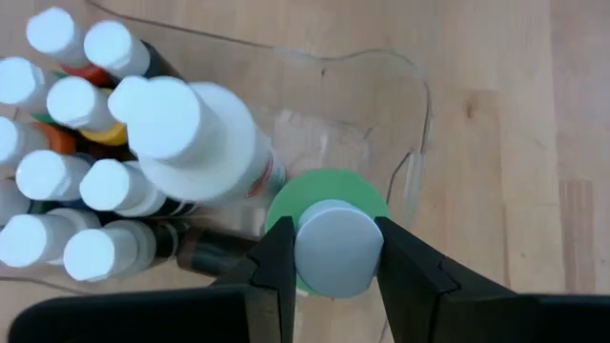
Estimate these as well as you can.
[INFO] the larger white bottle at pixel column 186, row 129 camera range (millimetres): 100
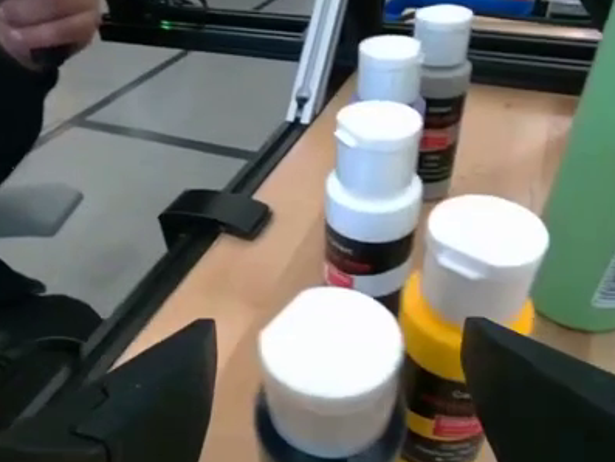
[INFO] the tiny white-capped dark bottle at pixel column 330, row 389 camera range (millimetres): 86
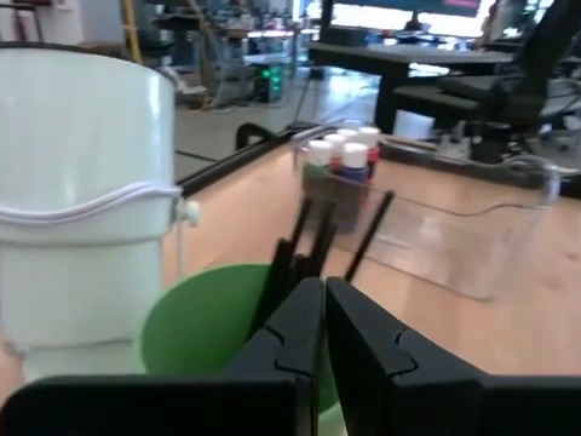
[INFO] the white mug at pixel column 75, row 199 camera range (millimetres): 190
